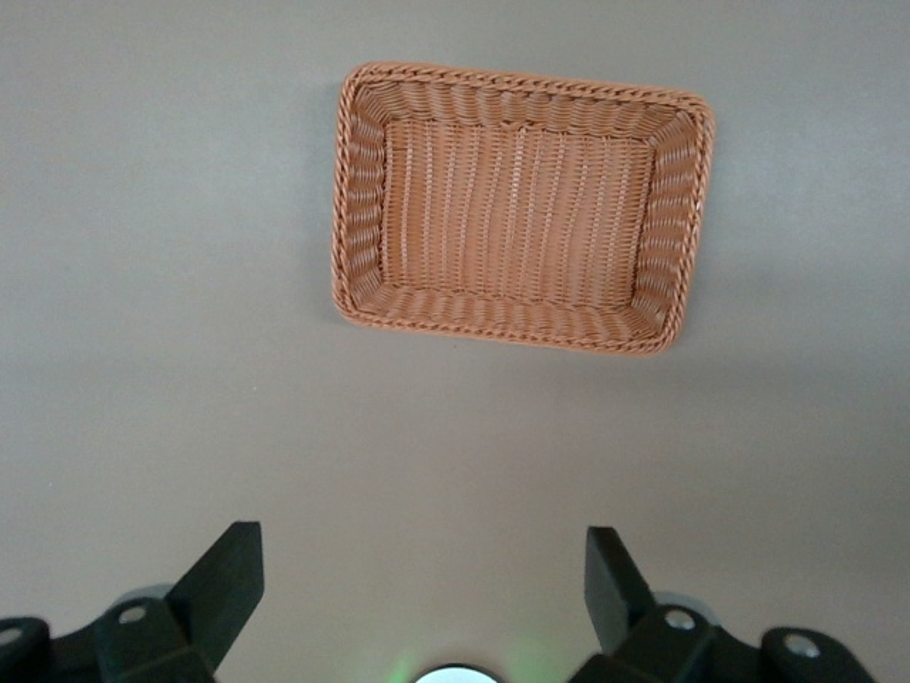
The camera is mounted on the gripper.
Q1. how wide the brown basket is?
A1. Around 9.7 inches, I'd say.

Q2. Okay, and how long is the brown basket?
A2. close to 13.5 inches

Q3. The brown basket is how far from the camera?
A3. Its depth is about 19.5 inches.

